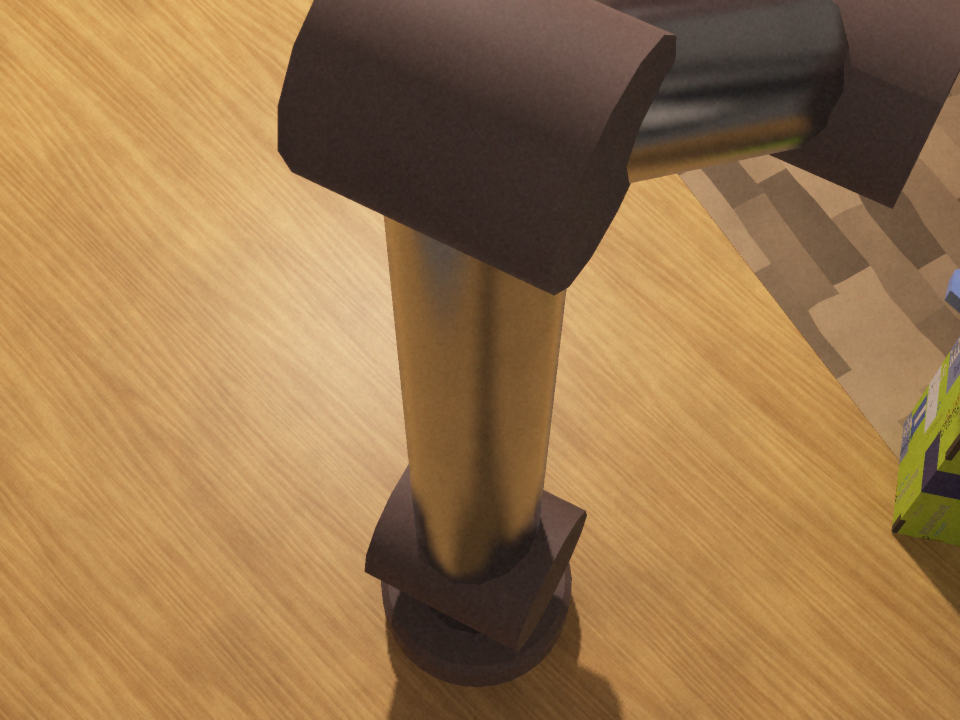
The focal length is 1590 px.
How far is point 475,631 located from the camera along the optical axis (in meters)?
0.859

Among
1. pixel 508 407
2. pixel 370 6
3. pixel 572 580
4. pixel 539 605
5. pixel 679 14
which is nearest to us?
pixel 370 6

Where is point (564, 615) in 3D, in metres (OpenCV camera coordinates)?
(0.046, 0.140, 0.872)

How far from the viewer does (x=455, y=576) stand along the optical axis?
2.544 feet

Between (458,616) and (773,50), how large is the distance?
0.396 metres

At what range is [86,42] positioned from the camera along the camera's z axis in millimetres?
1068

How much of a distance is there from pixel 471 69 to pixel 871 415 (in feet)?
1.956

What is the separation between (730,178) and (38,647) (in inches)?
20.11

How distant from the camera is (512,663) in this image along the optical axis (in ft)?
2.819

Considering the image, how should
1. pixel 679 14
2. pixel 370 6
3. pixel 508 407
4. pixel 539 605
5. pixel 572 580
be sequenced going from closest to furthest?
pixel 370 6 → pixel 679 14 → pixel 508 407 → pixel 539 605 → pixel 572 580

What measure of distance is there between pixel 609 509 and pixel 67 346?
0.344m

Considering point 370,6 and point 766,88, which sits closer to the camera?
point 370,6

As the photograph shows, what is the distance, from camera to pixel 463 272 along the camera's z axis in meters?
0.488

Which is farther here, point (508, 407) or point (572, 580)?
point (572, 580)

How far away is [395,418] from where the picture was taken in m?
0.955

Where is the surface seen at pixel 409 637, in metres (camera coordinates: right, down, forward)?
(-0.038, 0.150, 0.863)

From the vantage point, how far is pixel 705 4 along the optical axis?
0.481 metres

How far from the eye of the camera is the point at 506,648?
0.861m

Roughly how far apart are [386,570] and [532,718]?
0.143 m

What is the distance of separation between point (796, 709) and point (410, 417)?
364mm

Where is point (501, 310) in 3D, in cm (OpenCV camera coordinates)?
(0.7, -1.6, 51.3)

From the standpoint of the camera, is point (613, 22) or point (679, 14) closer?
point (613, 22)

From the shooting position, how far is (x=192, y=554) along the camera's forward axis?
919 millimetres
